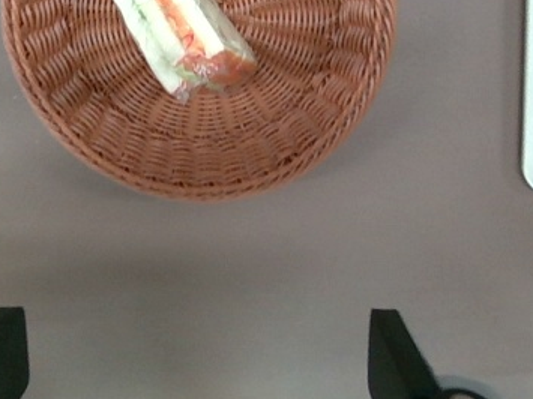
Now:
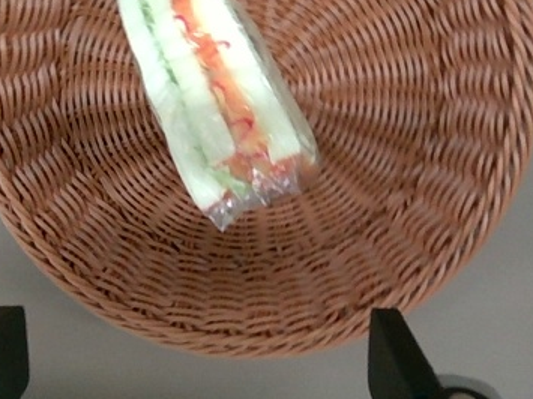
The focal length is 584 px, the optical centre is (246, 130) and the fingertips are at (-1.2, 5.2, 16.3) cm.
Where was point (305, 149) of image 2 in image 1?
[232, 48]
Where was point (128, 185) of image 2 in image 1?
[129, 96]
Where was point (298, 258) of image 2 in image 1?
[256, 131]
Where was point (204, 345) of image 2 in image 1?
[197, 195]
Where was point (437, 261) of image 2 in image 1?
[344, 115]
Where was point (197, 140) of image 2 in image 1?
[162, 52]
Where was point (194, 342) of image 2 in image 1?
[190, 194]
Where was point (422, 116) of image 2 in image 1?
[326, 16]
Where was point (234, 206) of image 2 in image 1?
[190, 88]
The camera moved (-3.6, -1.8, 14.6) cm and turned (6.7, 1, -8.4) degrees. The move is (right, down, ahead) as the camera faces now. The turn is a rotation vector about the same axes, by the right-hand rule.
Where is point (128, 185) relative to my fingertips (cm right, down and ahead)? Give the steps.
In image 1: (129, 96)
Lens distortion: small
Corrected for the turn = (129, 96) rotated by (-6.7, -1, 8.4) degrees = (120, 147)
Disparity in y = 147 - 185 = -38 px
Pixels from centre = 147 - 130 = 17 px
Depth = (focal length * move down - pixels from centre * move ahead) / disparity = (584 * (-1.8) - 17 * 14.6) / (-38) = (-1051.2 - 248.2) / (-38) = -1299.4 / (-38) = 34.2 cm
Right of the camera = (x - centre x) * depth / focal length = (128 - 246) * 34.2 / 584 = -6.9 cm
Down from the camera = (y - centre y) * depth / focal length = (185 - 130) * 34.2 / 584 = 3.2 cm
Offset = (right, down, depth) - fingertips = (-6.9, 3.2, 34.2) - (-1.2, 5.2, 16.3) = (-5.7, -2.0, 17.9) cm
Would closing now pinch that exact spot? no
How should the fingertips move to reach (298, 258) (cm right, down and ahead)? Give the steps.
In image 1: (256, 131)
Lens distortion: small
Corrected for the turn = (256, 131) rotated by (-6.7, -1, 8.4) degrees = (241, 200)
Disparity in y = 200 - 258 = -58 px
Pixels from centre = 200 - 130 = 70 px
Depth = (focal length * move down - pixels from centre * move ahead) / disparity = (584 * (-1.8) - 70 * 14.6) / (-58) = (-1051.2 - 1022) / (-58) = -2073.2 / (-58) = 35.7 cm
Right of the camera = (x - centre x) * depth / focal length = (298 - 246) * 35.7 / 584 = 3.2 cm
Down from the camera = (y - centre y) * depth / focal length = (258 - 130) * 35.7 / 584 = 7.8 cm
Offset = (right, down, depth) - fingertips = (3.2, 7.8, 35.7) - (-1.2, 5.2, 16.3) = (4.4, 2.6, 19.4) cm
Would closing now pinch that exact spot? no
